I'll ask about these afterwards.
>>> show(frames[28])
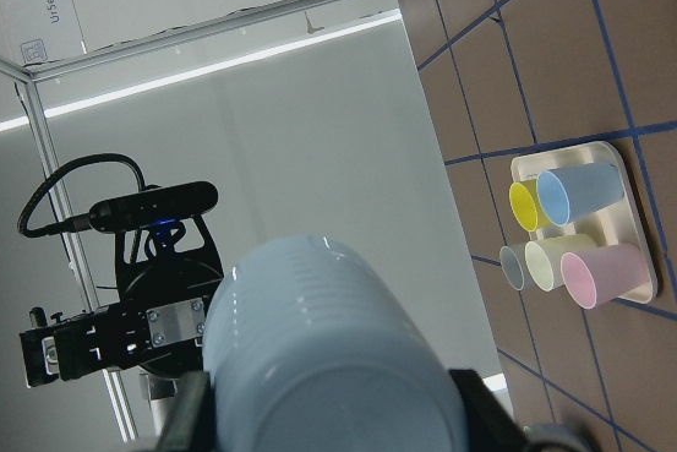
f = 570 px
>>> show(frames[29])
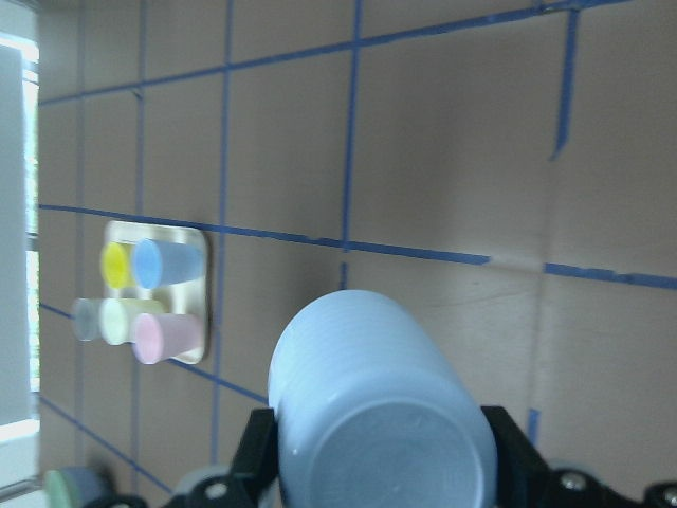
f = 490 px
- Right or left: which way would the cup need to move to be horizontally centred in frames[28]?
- left
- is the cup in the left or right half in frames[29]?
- left
